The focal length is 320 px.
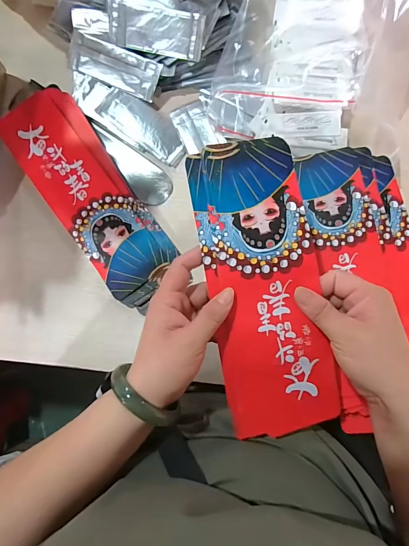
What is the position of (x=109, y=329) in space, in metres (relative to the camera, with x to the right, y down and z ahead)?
(-0.117, 0.069, 0.408)

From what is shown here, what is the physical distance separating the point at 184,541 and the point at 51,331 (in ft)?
0.928

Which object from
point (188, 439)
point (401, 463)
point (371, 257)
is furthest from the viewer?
point (371, 257)

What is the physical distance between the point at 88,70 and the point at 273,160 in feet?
0.984

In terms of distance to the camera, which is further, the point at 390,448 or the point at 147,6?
the point at 147,6

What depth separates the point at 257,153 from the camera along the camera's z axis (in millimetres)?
292

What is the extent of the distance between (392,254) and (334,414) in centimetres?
18.5

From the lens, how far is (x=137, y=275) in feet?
1.293

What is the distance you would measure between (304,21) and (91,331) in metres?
0.461

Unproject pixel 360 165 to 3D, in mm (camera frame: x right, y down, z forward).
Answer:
(184, -127, 372)

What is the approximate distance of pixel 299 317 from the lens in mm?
306

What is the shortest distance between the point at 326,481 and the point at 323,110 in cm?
41.3

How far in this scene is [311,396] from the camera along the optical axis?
326mm

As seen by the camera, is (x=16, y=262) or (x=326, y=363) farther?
(x=16, y=262)

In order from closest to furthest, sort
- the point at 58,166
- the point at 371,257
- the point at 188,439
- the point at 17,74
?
the point at 188,439 < the point at 371,257 < the point at 58,166 < the point at 17,74

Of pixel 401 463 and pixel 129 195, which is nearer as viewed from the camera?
pixel 401 463

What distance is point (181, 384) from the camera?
0.274 meters

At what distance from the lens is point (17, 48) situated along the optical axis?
0.462m

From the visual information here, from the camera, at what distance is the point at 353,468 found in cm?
35.7

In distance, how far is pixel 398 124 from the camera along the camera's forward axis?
417 millimetres

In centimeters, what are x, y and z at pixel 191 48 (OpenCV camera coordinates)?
(-1.7, -28.6, 40.0)

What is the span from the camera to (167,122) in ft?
1.392

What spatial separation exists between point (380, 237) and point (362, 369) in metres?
0.169
